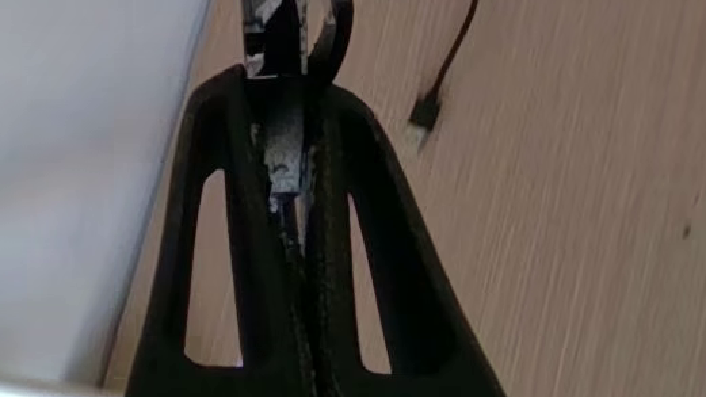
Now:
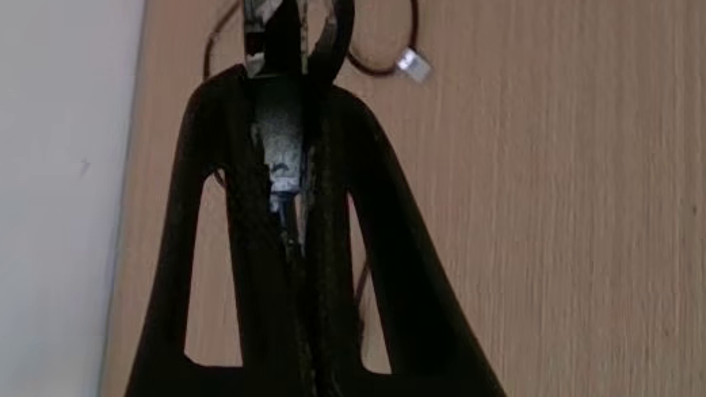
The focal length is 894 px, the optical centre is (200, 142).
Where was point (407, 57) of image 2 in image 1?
out of view
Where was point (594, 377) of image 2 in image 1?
[660, 150]
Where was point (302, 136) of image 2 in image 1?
on the gripper
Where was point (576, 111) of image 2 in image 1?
out of view
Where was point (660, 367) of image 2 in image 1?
out of view
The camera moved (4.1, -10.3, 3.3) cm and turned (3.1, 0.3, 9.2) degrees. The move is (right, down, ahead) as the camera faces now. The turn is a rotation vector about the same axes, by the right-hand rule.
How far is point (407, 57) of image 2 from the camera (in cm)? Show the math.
In image 1: out of view, so can't triangulate
Depth by eye ≈ 45.7 cm
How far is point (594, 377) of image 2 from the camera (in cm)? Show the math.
In image 1: (660, 150)
Lens distortion: small
Corrected for the turn = (660, 150) rotated by (-3.1, -0.3, -9.2) degrees = (653, 125)
Shift in y = 125 − 377 = -252 px
Pixels from centre = 125 − 142 = -17 px
Depth = (focal length × move down − pixels from centre × move ahead) / shift = (894 × (-10.3) − (-17) × 3.3) / (-252) = (-9208.2 − (-56.1)) / (-252) = -9152.1 / (-252) = 36.3 cm
